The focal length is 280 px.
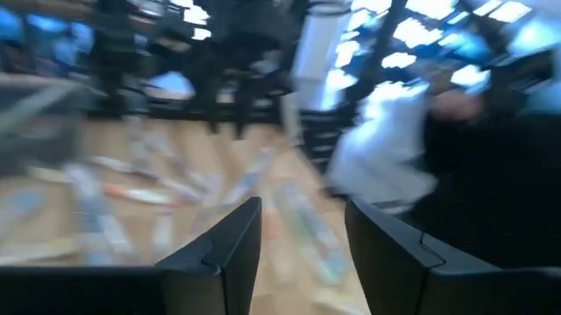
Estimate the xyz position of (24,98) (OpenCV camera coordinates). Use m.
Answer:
(-0.381, -0.092, 0.416)

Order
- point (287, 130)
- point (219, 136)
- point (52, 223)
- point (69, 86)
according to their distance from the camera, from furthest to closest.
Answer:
point (287, 130), point (219, 136), point (69, 86), point (52, 223)

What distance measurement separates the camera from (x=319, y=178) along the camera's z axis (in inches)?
21.72

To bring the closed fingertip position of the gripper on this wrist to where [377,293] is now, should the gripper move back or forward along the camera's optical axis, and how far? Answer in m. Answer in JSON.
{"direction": "back", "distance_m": 0.029}

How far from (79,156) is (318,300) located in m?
0.396

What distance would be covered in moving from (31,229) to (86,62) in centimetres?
33.6

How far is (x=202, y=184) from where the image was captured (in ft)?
1.470

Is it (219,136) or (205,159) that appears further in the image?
(219,136)

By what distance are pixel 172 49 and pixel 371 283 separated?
0.287 metres

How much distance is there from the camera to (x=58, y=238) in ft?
1.009

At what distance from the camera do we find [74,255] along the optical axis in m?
0.295

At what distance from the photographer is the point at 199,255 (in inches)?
2.40

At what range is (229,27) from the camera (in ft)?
0.966

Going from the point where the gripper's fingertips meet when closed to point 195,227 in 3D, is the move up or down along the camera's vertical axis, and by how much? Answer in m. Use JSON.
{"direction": "down", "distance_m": 0.068}

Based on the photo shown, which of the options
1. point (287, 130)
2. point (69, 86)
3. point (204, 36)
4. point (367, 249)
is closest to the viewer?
point (367, 249)

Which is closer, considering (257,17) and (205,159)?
(257,17)

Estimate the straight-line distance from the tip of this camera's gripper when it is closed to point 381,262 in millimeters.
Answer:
38

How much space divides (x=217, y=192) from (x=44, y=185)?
0.224 m

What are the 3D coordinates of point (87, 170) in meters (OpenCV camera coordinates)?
(-0.286, 0.015, 0.412)

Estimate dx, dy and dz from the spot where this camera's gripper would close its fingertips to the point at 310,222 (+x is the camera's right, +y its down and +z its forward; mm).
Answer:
(32, 75, 318)

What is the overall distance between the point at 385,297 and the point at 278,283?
27.3cm

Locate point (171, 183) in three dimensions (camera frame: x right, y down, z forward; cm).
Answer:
(-17.0, 3.5, 43.3)

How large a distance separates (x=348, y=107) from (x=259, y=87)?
0.521 m

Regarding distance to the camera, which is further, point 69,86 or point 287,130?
point 287,130

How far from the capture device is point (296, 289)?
326 mm

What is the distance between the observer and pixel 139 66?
1.760 ft

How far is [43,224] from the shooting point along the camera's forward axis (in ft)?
1.042
